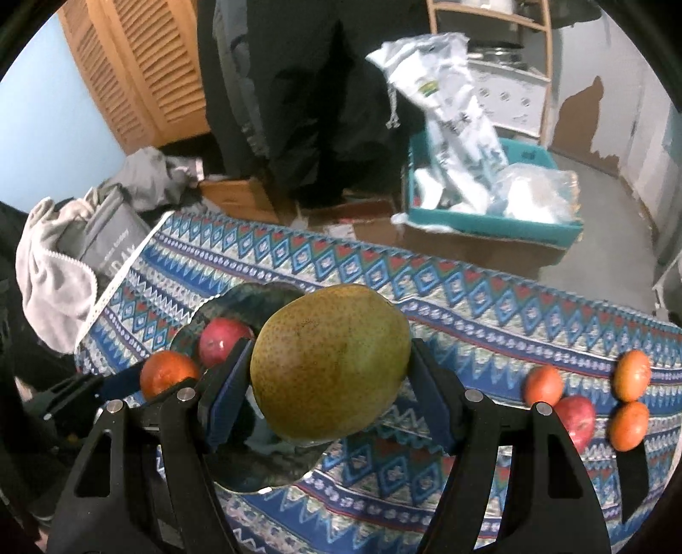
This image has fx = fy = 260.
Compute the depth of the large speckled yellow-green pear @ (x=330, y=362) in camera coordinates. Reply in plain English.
From where the picture was taken, the large speckled yellow-green pear @ (x=330, y=362) is about 0.084 m away.
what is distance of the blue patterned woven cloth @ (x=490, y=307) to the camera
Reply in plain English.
The picture puts the blue patterned woven cloth @ (x=490, y=307) at a depth of 0.259 m.
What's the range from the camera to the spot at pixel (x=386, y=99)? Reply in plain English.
From where the picture was taken, the spot at pixel (x=386, y=99) is about 0.415 m away.
